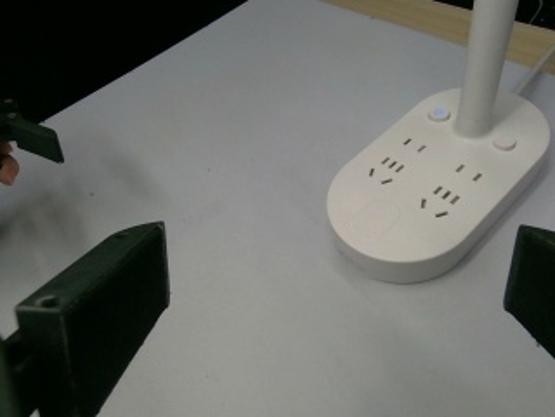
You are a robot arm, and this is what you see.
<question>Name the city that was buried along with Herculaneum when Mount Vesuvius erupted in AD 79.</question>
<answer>Pompeii was buried along with Herculaneum in that eruption.</answer>
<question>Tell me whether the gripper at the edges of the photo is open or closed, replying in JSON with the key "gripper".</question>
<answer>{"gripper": "open"}</answer>
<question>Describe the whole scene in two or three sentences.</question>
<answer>A white device with a rounded base, socket slots, two buttons and an upright pole stands on a pale grey surface. Dark gripper jaws reach in from the lower left and right, and another dark piece shows at the left edge beside what looks like part of a finger. The upper left background is black, with a strip of light wood-like surface at the upper right.</answer>
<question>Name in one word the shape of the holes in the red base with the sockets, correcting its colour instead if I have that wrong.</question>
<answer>White</answer>
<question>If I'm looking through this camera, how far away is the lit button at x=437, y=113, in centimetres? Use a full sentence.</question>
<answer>The camera depth at the lit button at x=437, y=113 is 27.8cm.</answer>
